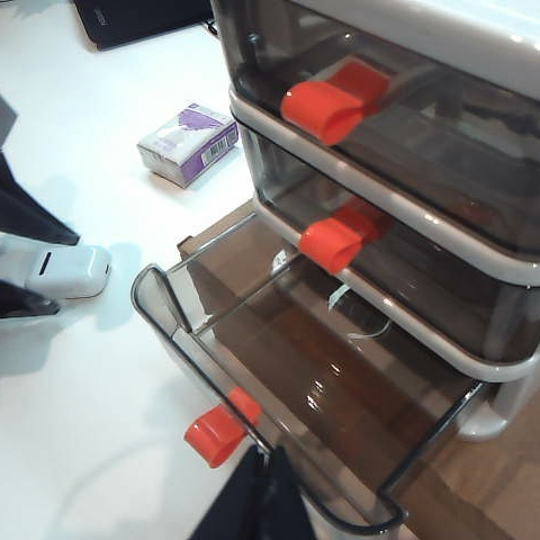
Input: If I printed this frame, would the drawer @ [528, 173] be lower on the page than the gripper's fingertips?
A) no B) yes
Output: A
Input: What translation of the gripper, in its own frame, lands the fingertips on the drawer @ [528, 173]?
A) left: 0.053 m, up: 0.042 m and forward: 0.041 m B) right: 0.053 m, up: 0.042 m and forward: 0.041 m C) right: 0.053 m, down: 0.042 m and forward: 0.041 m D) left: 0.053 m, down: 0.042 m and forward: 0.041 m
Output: B
